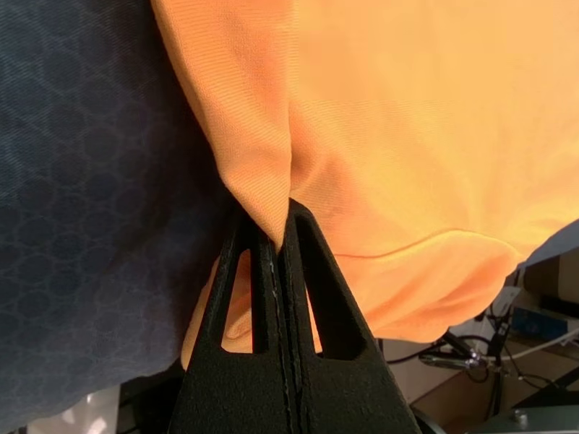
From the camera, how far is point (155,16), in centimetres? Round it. roughly 9 cm
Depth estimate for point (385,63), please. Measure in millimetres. roughly 136 mm
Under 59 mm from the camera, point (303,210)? nope
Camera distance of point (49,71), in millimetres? roughly 79 mm
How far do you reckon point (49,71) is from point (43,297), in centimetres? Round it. roughly 5 cm
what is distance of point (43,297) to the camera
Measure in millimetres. roughly 96 mm
